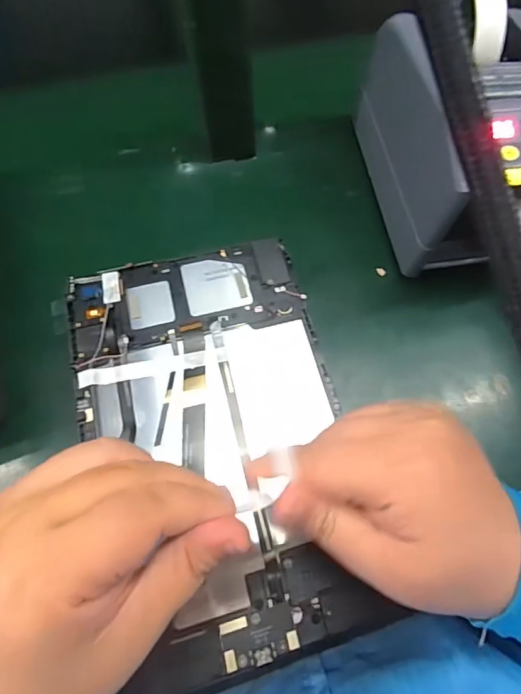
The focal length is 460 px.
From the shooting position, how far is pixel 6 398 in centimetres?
34.0

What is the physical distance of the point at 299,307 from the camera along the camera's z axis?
11.92 inches

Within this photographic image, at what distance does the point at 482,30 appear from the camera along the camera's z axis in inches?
11.00

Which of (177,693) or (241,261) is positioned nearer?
(177,693)

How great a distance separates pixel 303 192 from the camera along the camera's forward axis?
0.408 m

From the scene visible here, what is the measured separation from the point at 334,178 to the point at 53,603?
376 mm

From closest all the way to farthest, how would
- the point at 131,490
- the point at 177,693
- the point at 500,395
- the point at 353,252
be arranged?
1. the point at 131,490
2. the point at 177,693
3. the point at 500,395
4. the point at 353,252

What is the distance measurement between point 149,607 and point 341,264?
0.289 metres

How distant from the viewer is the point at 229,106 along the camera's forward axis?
1.205 feet

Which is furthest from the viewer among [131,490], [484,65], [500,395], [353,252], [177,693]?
[353,252]

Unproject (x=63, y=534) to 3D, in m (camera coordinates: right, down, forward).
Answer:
(-0.058, 0.056, 0.150)

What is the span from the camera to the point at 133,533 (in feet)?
0.501

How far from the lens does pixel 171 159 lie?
16.47 inches

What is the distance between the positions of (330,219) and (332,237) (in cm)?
1.8

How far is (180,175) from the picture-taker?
41.1 centimetres

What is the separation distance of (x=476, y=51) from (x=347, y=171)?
14.6 cm

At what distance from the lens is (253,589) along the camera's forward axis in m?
0.241

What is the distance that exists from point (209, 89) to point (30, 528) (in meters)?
0.320

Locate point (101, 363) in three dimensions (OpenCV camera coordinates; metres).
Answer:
(-0.094, 0.008, 0.291)

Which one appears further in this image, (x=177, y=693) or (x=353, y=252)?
(x=353, y=252)

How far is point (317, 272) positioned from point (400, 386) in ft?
0.382

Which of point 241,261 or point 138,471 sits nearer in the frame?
point 138,471

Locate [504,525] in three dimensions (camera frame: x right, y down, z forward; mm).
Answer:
(95, 68, 173)
